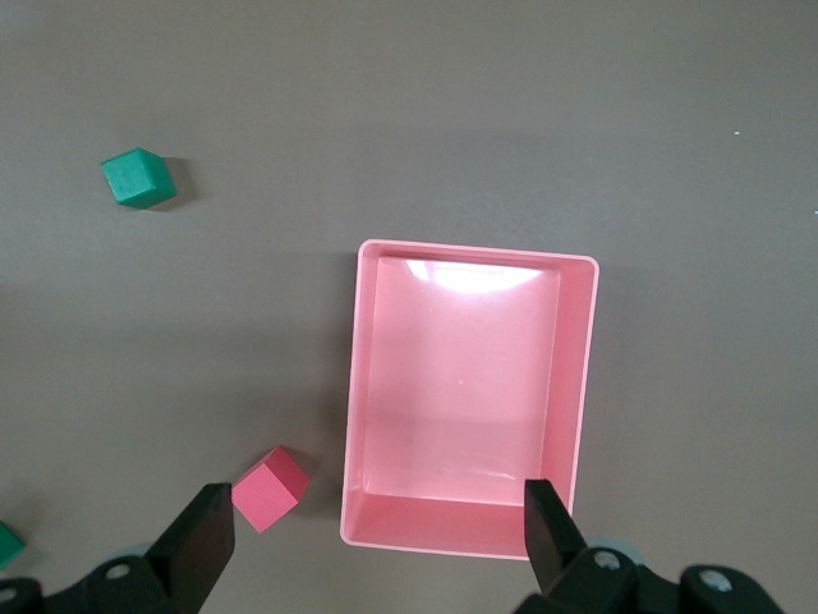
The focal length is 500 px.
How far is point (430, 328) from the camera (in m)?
0.598
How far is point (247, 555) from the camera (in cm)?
63.1
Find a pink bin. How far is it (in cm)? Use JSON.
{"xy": [354, 383], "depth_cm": 51.2}
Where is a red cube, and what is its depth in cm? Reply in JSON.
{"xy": [269, 489], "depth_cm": 55.8}
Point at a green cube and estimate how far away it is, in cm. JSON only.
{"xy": [138, 179], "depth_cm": 54.1}
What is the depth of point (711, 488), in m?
0.606
